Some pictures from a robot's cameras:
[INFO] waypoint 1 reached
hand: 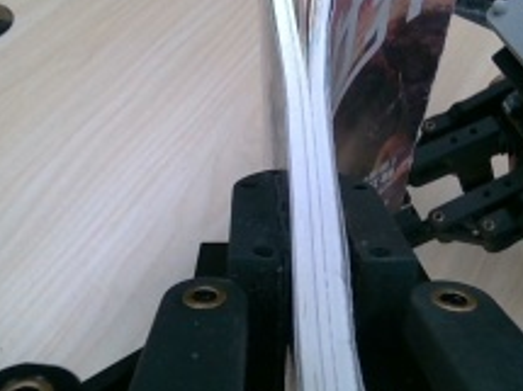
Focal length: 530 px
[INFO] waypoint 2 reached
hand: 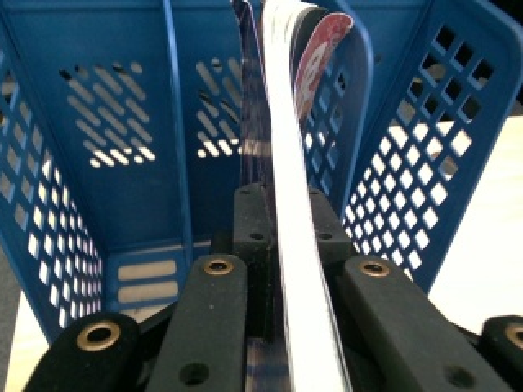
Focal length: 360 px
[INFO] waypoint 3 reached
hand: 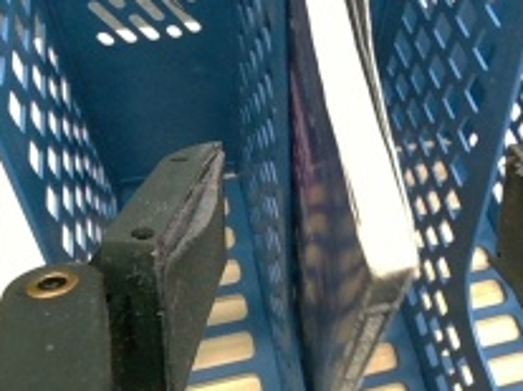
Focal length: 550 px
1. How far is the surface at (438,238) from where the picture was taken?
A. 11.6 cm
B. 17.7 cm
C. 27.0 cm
C
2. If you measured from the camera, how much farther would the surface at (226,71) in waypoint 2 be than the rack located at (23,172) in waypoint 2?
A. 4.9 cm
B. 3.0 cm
A
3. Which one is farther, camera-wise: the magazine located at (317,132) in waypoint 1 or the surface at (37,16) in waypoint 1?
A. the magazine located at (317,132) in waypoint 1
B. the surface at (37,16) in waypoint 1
B
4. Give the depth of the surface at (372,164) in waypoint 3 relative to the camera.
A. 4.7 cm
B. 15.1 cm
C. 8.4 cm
C
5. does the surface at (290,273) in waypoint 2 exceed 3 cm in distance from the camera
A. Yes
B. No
A
